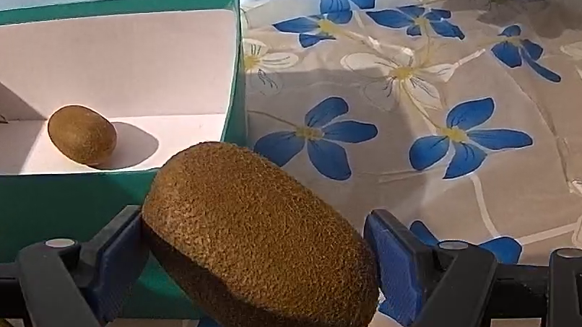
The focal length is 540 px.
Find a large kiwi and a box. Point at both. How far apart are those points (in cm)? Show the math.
Large kiwi: pixel (260, 245), depth: about 11.6 cm
Box: pixel (76, 224), depth: about 24.0 cm
Difference across the image: about 9.0 cm
Depth difference = 24.0 - 11.6 = 12.4 cm
Total distance = sqrt(difference across the image^2 + depth difference^2) = sqrt(9.0^2 + 12.4^2) = 15.3 cm
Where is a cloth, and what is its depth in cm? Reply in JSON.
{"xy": [572, 124], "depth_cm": 39.7}
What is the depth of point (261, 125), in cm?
43.2
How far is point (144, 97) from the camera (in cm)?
44.4
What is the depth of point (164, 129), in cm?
43.5
